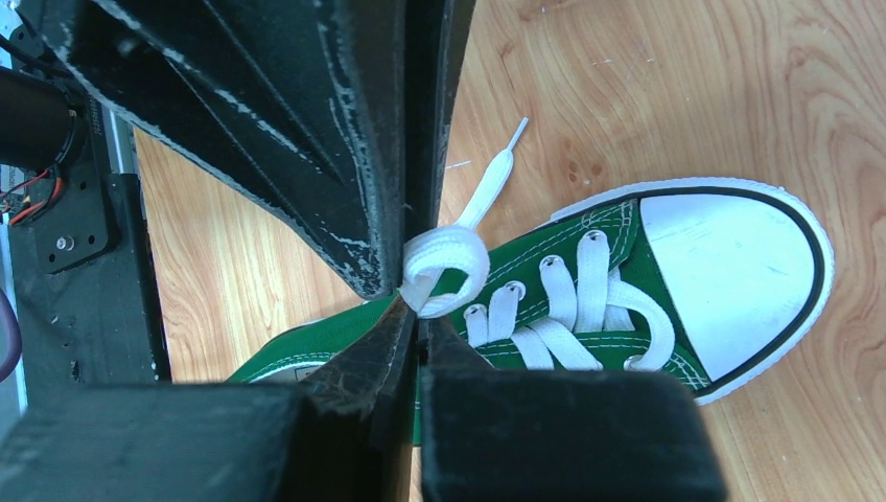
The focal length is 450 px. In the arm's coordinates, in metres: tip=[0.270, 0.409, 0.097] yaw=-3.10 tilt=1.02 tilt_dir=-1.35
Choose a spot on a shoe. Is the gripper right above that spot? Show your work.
Shoe: at (669, 279)
Going straight down, the gripper lands at: (474, 301)
Offset right in the image ≈ 0.081 m
Offset up in the image ≈ 0.008 m
Image right, in the arm's axes = (cos(yaw), sin(yaw)) = (cos(-3.10), sin(-3.10)) = (-0.999, -0.042)
Image up, in the arm's axes = (-sin(yaw), cos(yaw)) = (0.042, -0.999)
Move = offset right × image right + offset up × image up = 0.081 × (-0.999, -0.042) + 0.008 × (0.042, -0.999) = (-0.081, -0.011) m
New position = tip + move = (0.270, 0.409) + (-0.081, -0.011) = (0.189, 0.398) m
Length of the move = √((-0.081)² + (-0.011)²) = 0.082 m
Lined up (within 0.02 m)? 0.082 ≥ 0.02, so no
